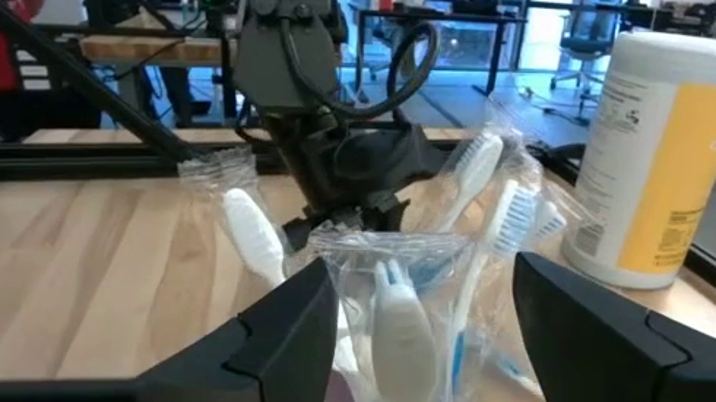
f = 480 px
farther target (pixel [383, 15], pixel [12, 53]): Pixel [383, 15]
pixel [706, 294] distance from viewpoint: 0.41 meters
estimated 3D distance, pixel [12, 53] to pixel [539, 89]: 4.11 meters
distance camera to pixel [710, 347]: 0.06 meters
